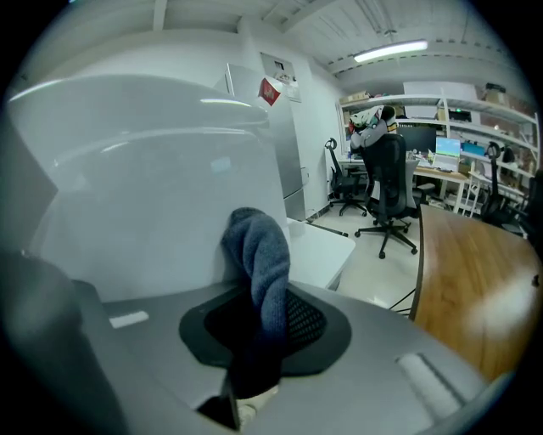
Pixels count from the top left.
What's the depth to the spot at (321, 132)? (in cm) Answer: 155.2
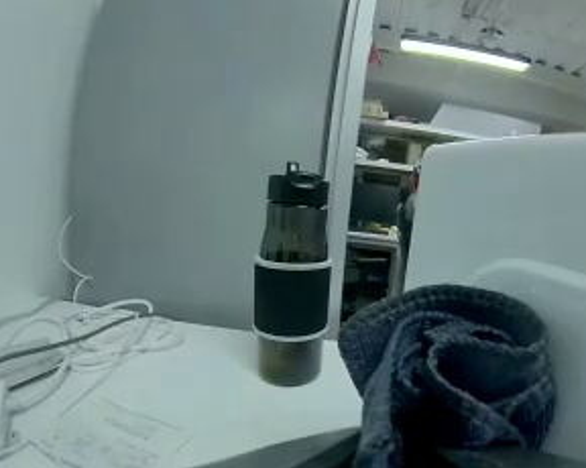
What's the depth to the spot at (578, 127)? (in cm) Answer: 265.4
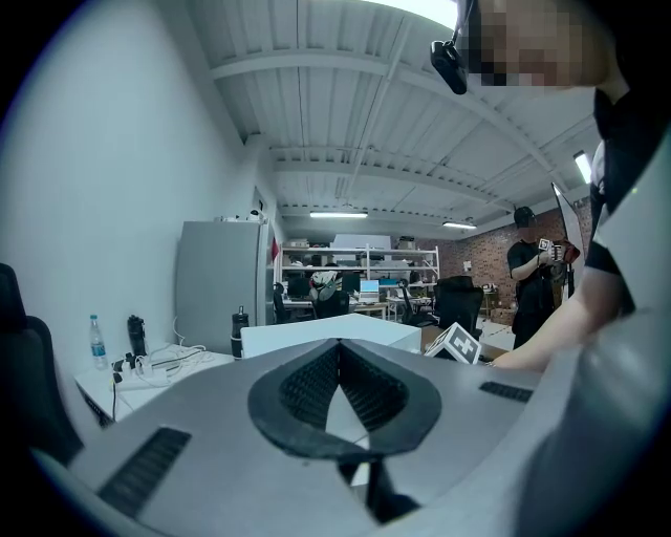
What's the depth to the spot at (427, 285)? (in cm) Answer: 381.2
